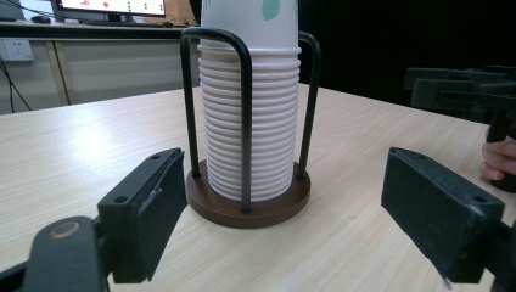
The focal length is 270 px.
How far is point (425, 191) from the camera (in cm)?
7.6
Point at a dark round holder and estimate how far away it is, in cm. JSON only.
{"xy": [235, 214], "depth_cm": 18.8}
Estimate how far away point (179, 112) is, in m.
0.418
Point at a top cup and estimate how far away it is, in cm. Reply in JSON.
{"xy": [261, 21], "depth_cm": 15.3}
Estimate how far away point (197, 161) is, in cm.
22.7
